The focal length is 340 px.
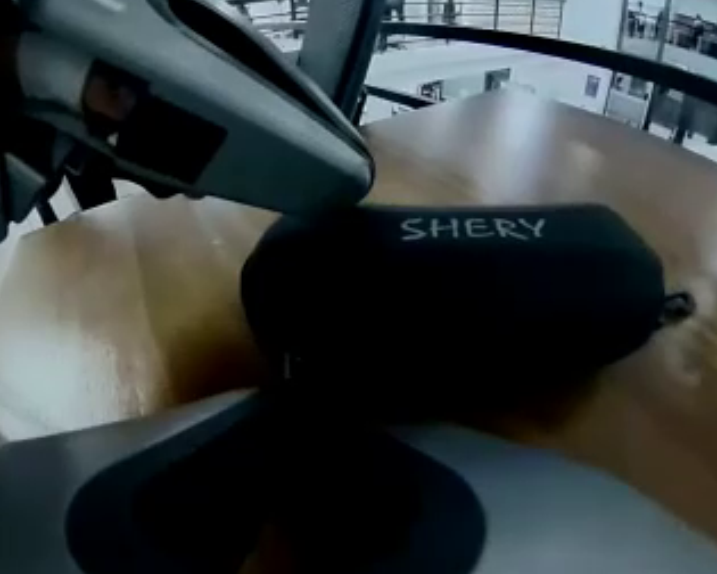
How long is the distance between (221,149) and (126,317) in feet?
0.406

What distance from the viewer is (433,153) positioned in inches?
10.60

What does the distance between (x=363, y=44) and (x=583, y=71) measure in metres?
6.026

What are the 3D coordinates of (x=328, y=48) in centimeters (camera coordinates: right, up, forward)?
(-3.3, 34.5, 42.5)

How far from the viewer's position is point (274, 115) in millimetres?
73

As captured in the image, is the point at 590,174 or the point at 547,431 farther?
the point at 590,174

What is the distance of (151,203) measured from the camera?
222mm

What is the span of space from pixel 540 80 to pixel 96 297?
6.153 m

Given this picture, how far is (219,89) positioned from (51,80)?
3.9 cm

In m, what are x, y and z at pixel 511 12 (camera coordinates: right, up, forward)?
(2.523, 3.995, 4.110)

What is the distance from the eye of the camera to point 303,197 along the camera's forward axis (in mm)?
93

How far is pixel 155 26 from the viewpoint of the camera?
0.175ft

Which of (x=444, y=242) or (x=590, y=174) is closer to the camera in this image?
(x=444, y=242)

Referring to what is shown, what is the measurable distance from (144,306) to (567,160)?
321mm

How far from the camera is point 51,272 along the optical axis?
168mm

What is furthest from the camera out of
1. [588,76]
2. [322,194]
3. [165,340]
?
[588,76]

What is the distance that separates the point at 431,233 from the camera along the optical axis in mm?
114

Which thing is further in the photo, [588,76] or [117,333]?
[588,76]

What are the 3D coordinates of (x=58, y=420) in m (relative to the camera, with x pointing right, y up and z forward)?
(-0.119, -0.061, 0.108)

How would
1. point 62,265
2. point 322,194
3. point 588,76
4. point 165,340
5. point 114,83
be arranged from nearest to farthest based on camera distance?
1. point 114,83
2. point 322,194
3. point 165,340
4. point 62,265
5. point 588,76

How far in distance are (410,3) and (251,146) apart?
514.7cm

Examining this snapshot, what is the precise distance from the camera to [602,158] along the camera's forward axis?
0.857 ft

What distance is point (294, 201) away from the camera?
95 mm
